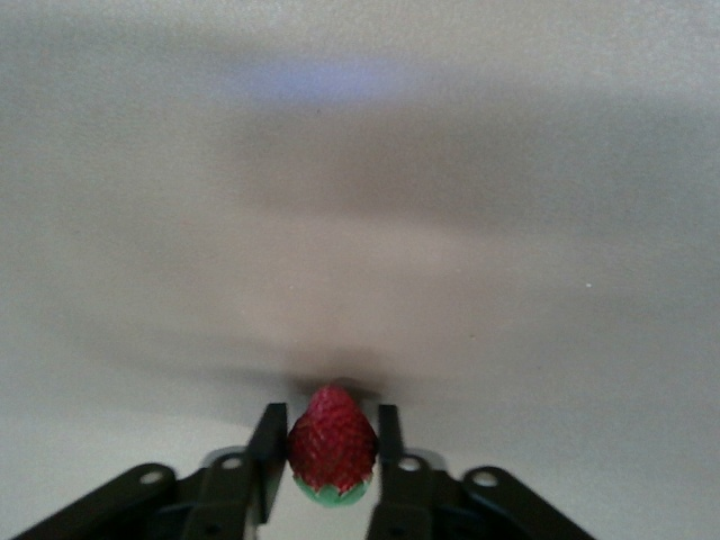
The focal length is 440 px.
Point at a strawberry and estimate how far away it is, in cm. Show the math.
Pixel: (331, 439)
Edges: (307, 493), (359, 410)
Span in the image = √((359 - 307)² + (493 - 410)²) = 98 px
Real span ≈ 3.0 cm
Depth = focal length × real span / span in the image = 440 × 3.0 / 98 = 13.5 cm
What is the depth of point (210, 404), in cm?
16.6
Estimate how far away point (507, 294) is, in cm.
13.8
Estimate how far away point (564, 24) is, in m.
0.10
